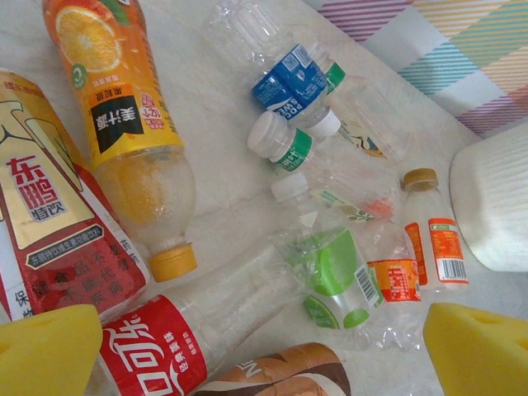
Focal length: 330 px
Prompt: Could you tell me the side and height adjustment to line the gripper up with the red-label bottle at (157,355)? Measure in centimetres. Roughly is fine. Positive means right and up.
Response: -6, -8

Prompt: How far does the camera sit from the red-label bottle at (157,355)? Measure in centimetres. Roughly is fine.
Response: 17

